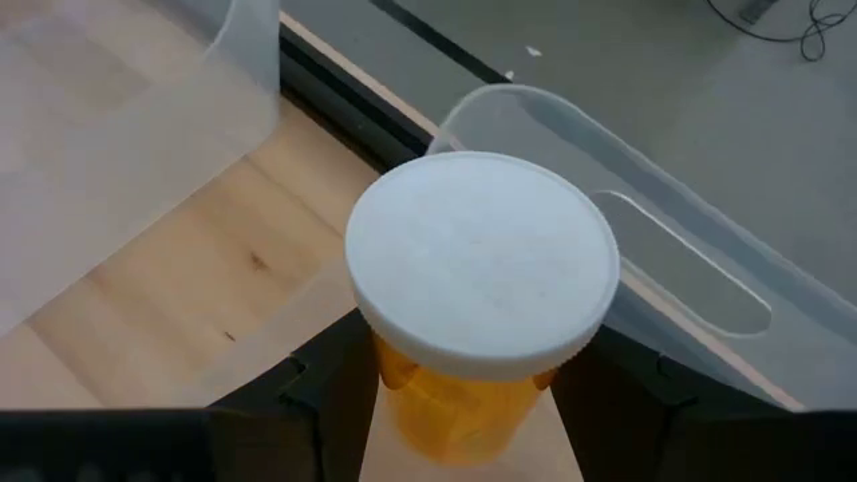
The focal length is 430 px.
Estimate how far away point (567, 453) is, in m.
0.151
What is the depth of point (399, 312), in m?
0.064
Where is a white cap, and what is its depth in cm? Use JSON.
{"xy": [484, 255], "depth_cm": 7.0}
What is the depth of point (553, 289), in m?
0.066
